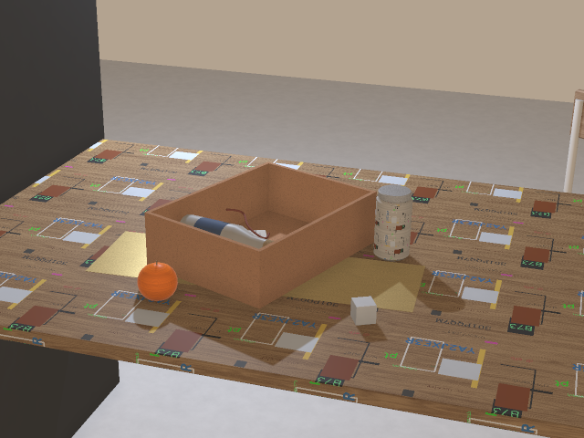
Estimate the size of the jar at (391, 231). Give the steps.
Physical size ≈ 15.7 cm
Edges: (390, 260), (395, 186)
Size in pixels = √((395 - 390)² + (260 - 186)²) = 74 px
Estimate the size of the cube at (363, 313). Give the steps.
Physical size ≈ 5.1 cm
Edges: (363, 297), (363, 324)
Size in pixels = 324 - 297 = 27 px
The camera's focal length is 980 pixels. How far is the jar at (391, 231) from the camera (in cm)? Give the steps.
Depth = focal length · physical size / size in pixels = 980 · 15.7 / 74 = 207.9 cm
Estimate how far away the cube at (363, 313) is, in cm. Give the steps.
Depth = focal length · physical size / size in pixels = 980 · 5.1 / 27 = 185.1 cm
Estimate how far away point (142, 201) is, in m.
2.354
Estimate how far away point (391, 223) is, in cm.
202.1
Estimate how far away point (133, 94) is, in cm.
621.9
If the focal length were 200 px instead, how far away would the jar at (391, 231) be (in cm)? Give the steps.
Depth = focal length · physical size / size in pixels = 200 · 15.7 / 74 = 42.4 cm
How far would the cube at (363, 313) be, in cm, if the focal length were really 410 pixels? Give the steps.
Depth = focal length · physical size / size in pixels = 410 · 5.1 / 27 = 77.4 cm
